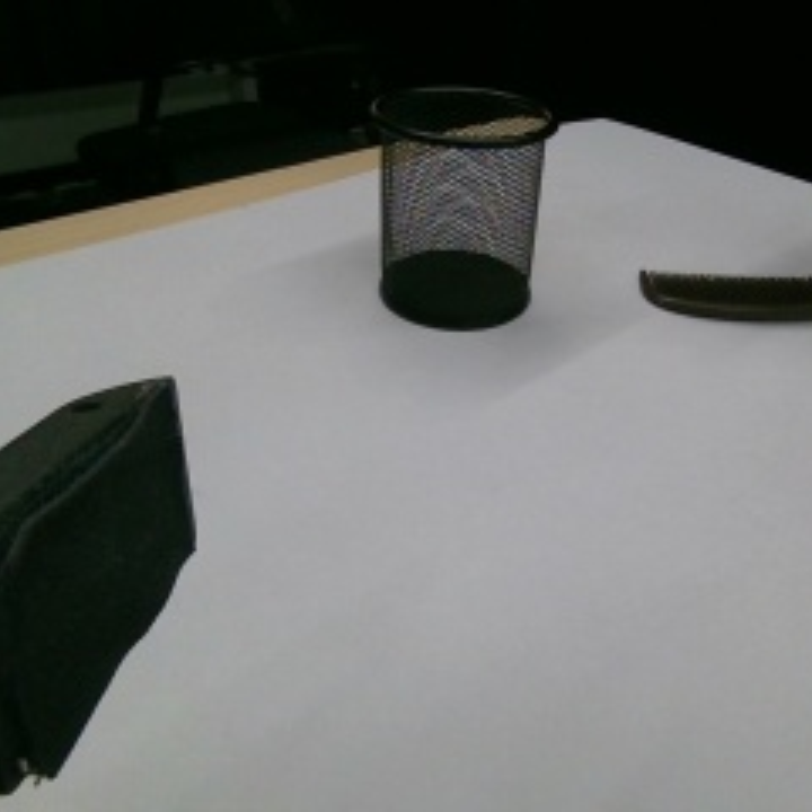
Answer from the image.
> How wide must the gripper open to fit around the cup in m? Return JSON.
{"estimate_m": 0.08}
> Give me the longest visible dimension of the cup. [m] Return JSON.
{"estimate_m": 0.13}
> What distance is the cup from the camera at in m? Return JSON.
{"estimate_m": 0.37}
